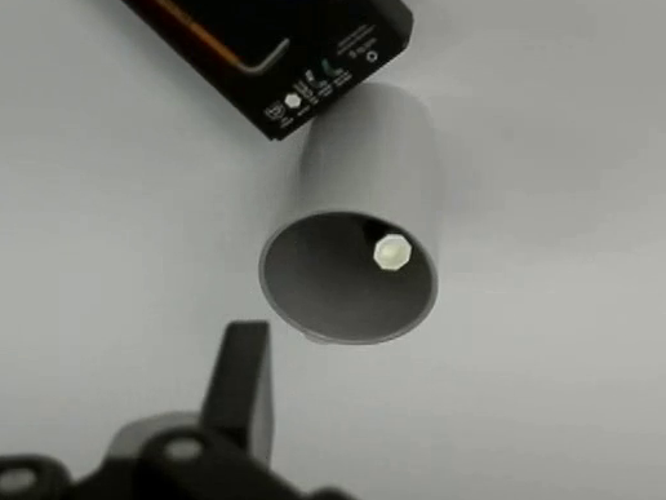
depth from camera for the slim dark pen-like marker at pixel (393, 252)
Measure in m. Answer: 0.412 m
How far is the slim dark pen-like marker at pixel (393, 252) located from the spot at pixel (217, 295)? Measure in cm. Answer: 24.7 cm
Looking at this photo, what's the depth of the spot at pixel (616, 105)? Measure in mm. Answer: 507 mm
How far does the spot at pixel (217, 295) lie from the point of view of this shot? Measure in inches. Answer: 25.0 in
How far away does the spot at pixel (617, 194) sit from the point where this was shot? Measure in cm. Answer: 54.3 cm
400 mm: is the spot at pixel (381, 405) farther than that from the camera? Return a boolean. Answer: true
